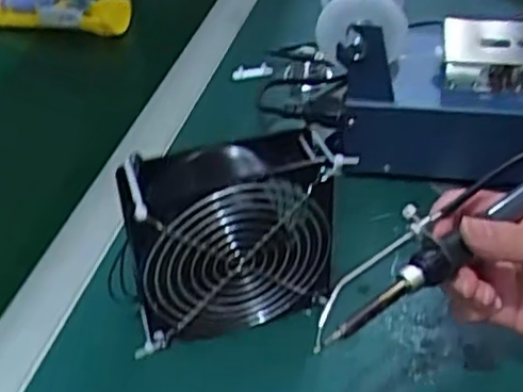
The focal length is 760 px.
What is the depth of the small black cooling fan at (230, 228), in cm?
47.2
